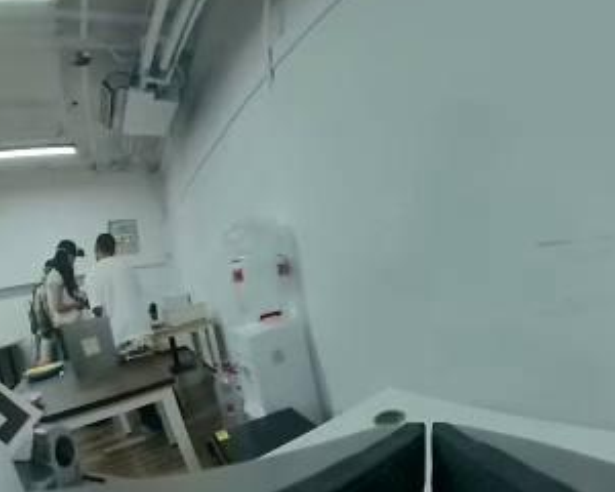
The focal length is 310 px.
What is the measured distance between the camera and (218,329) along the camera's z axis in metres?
3.115

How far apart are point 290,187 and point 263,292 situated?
1.609ft

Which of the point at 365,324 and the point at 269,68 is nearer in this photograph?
the point at 365,324

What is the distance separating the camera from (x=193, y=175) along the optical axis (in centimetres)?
323.7

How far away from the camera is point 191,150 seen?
3.283 m

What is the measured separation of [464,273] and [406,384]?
46.8cm

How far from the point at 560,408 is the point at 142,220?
5925 mm

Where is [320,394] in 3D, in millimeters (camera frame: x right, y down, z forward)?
(33, 729, 1478)

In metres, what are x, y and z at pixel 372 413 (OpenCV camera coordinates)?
(0.117, 0.354, 0.601)

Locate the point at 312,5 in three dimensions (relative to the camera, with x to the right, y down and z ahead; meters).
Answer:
(-0.054, -1.085, 1.284)

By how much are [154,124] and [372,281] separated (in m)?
3.450

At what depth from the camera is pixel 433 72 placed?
750 mm

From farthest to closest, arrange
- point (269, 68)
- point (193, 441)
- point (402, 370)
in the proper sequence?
point (193, 441) → point (269, 68) → point (402, 370)

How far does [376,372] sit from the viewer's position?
108.0 centimetres

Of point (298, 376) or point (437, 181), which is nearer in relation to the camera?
point (437, 181)

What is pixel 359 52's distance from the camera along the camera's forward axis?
1016 millimetres

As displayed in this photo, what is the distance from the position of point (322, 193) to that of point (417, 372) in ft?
2.487

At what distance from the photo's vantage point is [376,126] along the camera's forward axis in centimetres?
96.4

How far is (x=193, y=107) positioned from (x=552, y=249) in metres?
3.459

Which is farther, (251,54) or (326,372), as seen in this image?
(251,54)

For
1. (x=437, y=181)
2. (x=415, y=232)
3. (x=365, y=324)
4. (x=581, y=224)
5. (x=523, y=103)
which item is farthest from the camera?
(x=365, y=324)

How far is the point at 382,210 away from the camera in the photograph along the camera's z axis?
96.6 cm

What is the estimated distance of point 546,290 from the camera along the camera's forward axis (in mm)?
523
